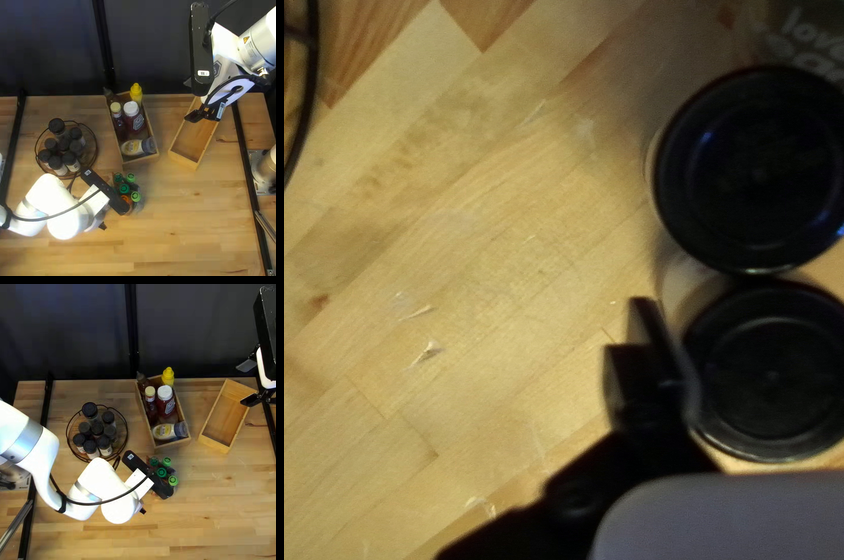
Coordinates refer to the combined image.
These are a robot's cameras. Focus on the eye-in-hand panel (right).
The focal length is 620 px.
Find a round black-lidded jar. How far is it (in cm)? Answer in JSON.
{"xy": [777, 373], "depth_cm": 14.2}
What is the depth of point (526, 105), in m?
0.24
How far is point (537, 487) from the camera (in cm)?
27.6
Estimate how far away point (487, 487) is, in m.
0.28
